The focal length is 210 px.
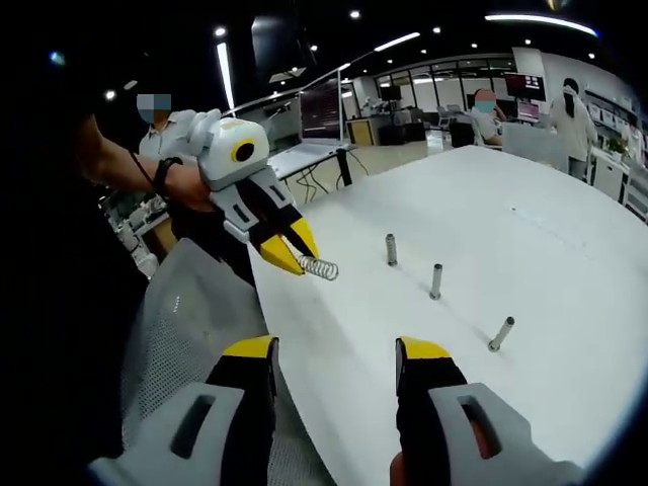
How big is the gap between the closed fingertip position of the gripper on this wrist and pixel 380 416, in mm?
130

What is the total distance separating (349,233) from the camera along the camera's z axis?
1.530ft

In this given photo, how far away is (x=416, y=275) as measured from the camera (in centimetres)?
31.9

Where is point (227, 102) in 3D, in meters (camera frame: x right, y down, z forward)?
(-2.898, -4.000, 4.399)

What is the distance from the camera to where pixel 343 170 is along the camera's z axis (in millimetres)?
811

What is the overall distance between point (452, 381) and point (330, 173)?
352.4cm

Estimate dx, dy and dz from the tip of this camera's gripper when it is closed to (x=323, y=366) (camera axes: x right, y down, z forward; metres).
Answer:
(-0.015, 0.084, 0.111)

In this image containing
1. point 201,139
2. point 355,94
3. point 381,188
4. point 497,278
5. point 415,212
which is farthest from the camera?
point 355,94

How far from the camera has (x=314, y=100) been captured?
619 millimetres

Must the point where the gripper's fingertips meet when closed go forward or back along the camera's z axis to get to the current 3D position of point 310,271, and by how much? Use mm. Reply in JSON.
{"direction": "forward", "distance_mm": 77}

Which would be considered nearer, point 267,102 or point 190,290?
point 190,290

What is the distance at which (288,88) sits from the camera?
4.835 metres

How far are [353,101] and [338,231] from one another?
19.776ft

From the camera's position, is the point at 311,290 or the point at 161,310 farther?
the point at 311,290

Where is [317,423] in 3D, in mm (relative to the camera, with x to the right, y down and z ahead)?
(-16, 191, 175)

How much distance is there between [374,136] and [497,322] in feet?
16.735

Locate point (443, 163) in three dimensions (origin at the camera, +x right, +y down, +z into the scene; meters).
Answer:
(0.439, -0.331, 0.717)

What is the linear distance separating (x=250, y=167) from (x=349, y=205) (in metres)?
0.402

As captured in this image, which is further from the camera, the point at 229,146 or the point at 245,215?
the point at 245,215

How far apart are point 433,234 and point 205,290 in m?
0.421

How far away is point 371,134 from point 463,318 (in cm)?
512.9

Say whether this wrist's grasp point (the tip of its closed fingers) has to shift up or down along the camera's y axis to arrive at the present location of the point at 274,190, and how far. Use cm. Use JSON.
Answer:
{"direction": "up", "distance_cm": 12.5}

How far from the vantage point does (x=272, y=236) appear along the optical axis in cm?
20.5

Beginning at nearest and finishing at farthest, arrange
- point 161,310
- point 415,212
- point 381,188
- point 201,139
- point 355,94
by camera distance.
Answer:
point 201,139
point 161,310
point 415,212
point 381,188
point 355,94

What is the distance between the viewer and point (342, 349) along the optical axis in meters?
0.250

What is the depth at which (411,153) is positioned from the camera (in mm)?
3542

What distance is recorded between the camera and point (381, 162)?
338.7 centimetres
